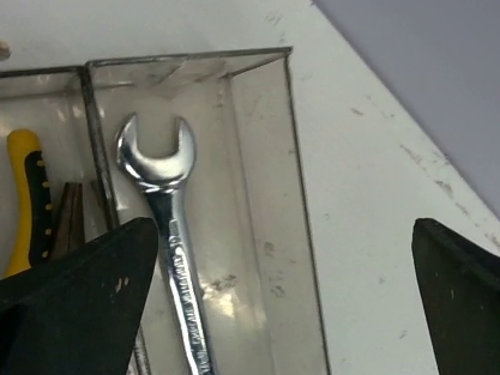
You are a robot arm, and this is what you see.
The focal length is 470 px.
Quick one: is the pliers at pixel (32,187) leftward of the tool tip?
Yes
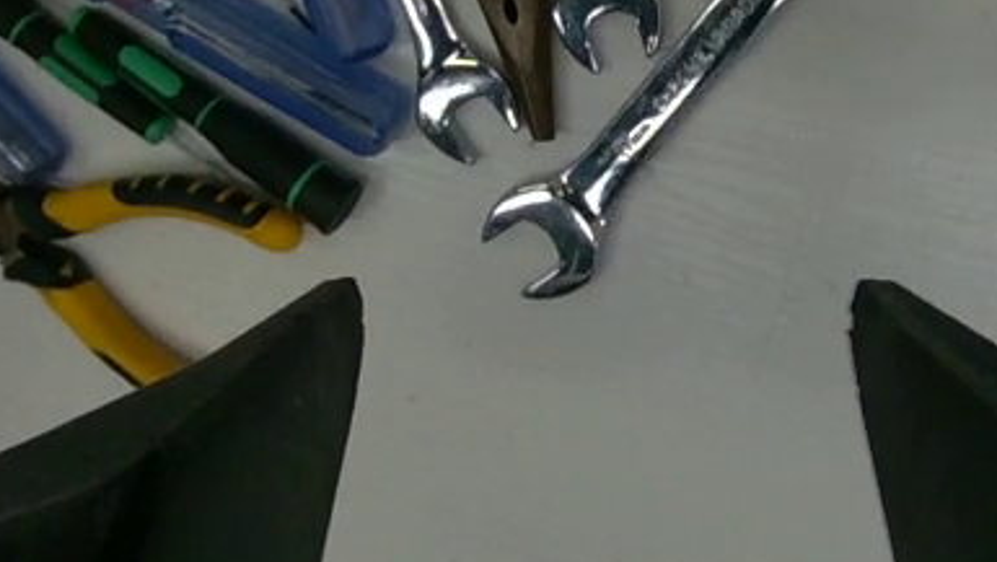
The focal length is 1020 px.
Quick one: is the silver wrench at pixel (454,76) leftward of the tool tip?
Yes
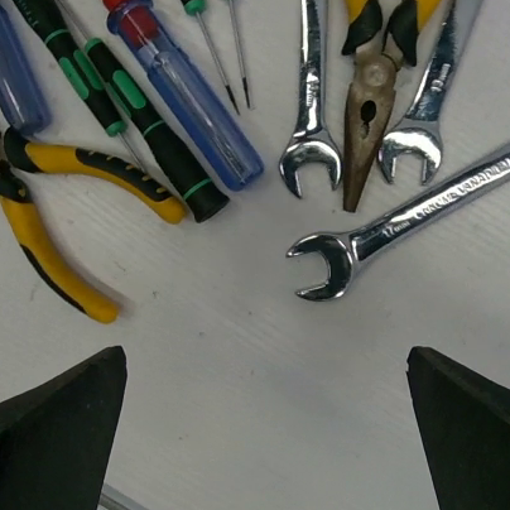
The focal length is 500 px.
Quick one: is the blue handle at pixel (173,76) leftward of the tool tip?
Yes
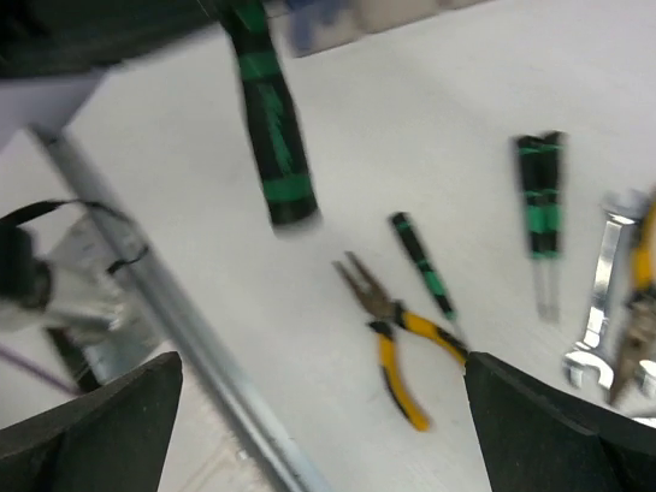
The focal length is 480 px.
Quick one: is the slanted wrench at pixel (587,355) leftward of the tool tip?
No
